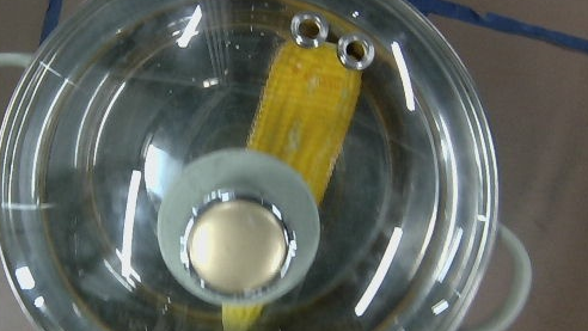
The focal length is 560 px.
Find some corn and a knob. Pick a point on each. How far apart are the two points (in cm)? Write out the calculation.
Corn: at (310, 124), depth ≈ 30.1 cm
Knob: at (239, 246), depth ≈ 20.7 cm
Gap in the image plane ≈ 7.2 cm
Depth gap = 30.1 − 20.7 = 9.4 cm
Straight-line distance = √(gap in the image plane² + depth gap²) = √(7.2² + 9.4²) = 11.8 cm
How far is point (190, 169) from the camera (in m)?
0.228
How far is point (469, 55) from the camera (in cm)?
37.7
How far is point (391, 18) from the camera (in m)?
0.252
